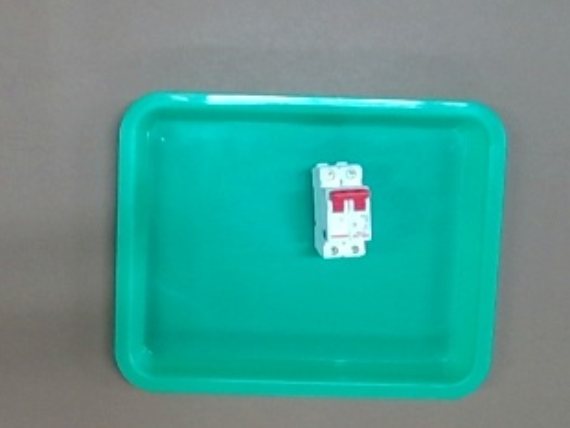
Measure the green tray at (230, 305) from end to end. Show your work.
Real size ≈ 32.9 cm
Edge pixels: (118, 241), (497, 251)
Size in pixels = sqrt((497 - 118)^2 + (251 - 241)^2) = 379 px
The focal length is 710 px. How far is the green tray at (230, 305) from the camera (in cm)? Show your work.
Depth = focal length * real size / size in pixels = 710 * 32.9 / 379 = 61.6 cm
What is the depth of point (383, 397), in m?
0.655
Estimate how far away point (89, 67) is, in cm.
62.9
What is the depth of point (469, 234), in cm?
62.9
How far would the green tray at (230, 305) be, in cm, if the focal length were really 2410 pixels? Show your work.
Depth = focal length * real size / size in pixels = 2410 * 32.9 / 379 = 209.2 cm
